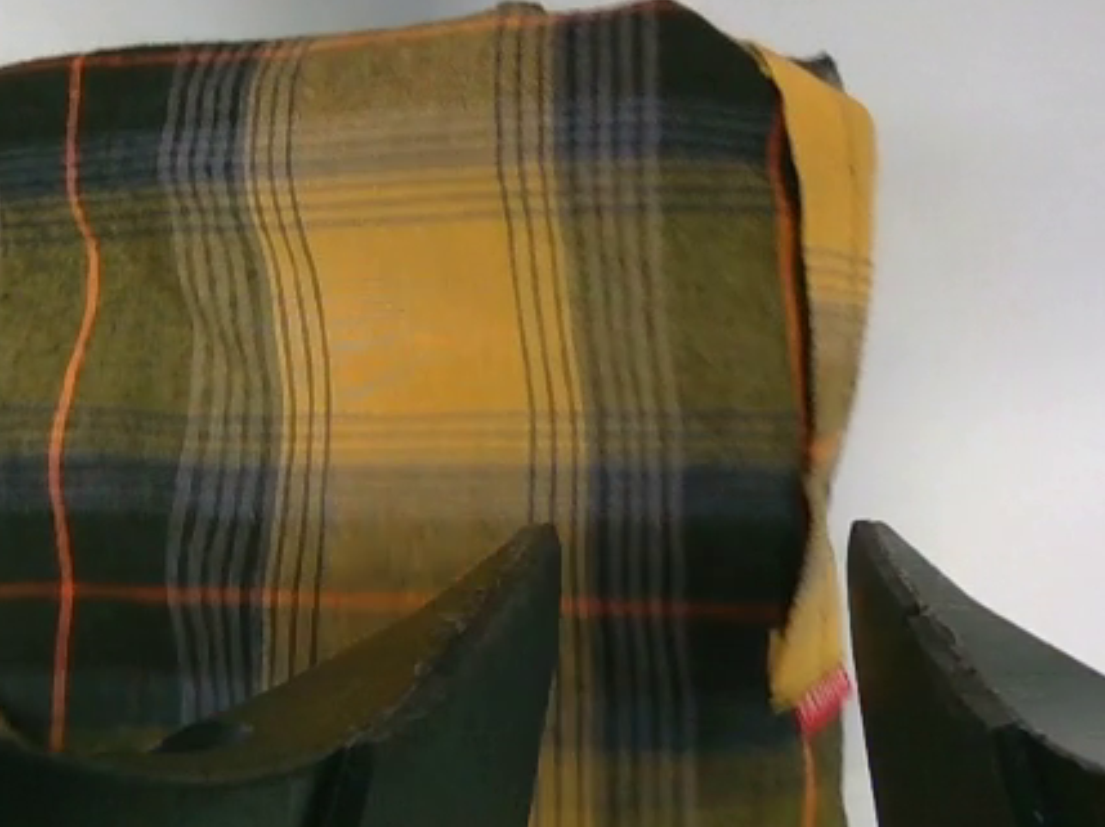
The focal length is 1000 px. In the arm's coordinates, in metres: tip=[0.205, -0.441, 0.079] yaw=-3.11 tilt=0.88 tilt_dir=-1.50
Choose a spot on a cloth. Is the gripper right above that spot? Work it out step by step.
Cloth: at (258, 325)
Where the gripper would land: (688, 536)
Offset right in the picture ≈ -0.072 m
Offset up in the picture ≈ 0.035 m
Picture right, in the arm's axes = (cos(yaw), sin(yaw)) = (cos(-3.11), sin(-3.11)) = (-1.000, -0.032)
Picture up, in the arm's axes = (-sin(yaw), cos(yaw)) = (0.032, -1.000)
Move = offset right · picture right + offset up · picture up = -0.072 · (-1.000, -0.032) + 0.035 · (0.032, -1.000) = (0.073, -0.033) m
New position = tip + move = (0.205, -0.441) + (0.073, -0.033) = (0.278, -0.474) m
Length of the move = √(0.073² + (-0.033)²) = 0.080 m
Lined up (within 0.02 m)? 0.080 ≥ 0.02, so no
